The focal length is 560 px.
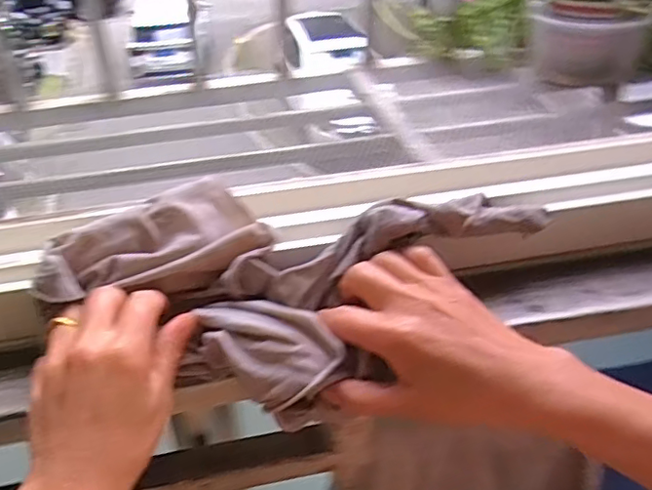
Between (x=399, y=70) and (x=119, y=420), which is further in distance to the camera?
(x=399, y=70)

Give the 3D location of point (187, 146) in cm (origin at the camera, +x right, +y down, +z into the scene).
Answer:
(-17.1, -12.0, 68.8)

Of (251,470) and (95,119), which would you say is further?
(95,119)

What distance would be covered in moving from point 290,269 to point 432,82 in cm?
58.2

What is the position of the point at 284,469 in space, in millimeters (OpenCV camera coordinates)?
(-33, 176, 430)

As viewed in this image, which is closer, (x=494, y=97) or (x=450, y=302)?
(x=450, y=302)

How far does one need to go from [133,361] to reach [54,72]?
0.564 meters

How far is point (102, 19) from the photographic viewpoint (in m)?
0.699

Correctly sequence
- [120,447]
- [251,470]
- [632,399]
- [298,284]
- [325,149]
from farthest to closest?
[325,149] → [251,470] → [298,284] → [632,399] → [120,447]

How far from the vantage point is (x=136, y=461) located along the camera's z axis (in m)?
0.271

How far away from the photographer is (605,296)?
0.394m

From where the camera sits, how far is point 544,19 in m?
0.754

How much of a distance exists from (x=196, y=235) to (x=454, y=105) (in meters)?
0.491

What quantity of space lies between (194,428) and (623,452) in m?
0.334

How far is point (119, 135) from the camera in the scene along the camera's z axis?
2.238ft

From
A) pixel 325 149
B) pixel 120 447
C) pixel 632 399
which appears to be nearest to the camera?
pixel 120 447

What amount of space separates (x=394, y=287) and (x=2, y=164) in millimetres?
512

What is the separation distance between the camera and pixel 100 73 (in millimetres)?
723

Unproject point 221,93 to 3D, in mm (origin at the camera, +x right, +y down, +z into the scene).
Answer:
(-139, -201, 749)

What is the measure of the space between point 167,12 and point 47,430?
1.961 feet

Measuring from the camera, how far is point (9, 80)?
0.683m

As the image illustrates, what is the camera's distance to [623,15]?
68.5cm

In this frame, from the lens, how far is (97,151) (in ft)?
2.168
